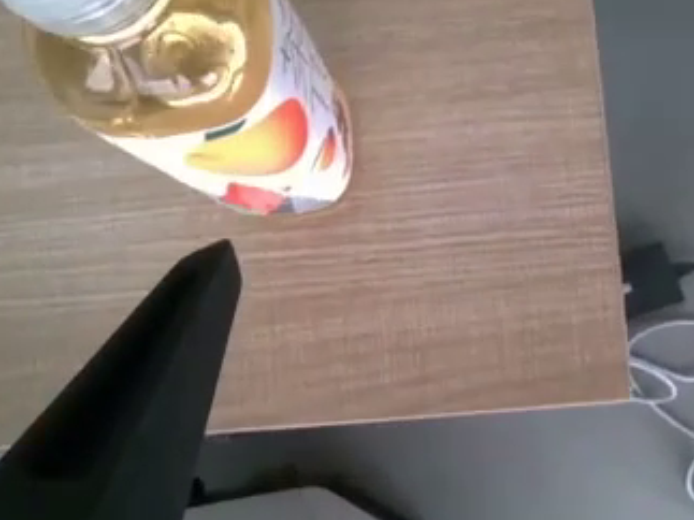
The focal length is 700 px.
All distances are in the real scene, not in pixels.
Distance of the spot at pixel (357,394) relative to the spot at pixel (295,289)? Answer: 2.1 inches
Let me know the depth of the spot at pixel (329,248). Answer: 12.3 inches
Determine the distance from the spot at pixel (329,248) to the spot at pixel (684,385). Answer: 31.5 inches
Estimate depth: the spot at pixel (295,289). Answer: 12.3 inches
distance from camera to the spot at pixel (56,250)? Answer: 13.4 inches
What's the z-distance of the spot at pixel (684,385) from the camera? Answer: 36.5 inches
How far does the spot at pixel (413,121) sit from the spot at pixel (56,250)? Answer: 6.7 inches
Depth reading at the spot at pixel (357,394)? Answer: 11.8 inches
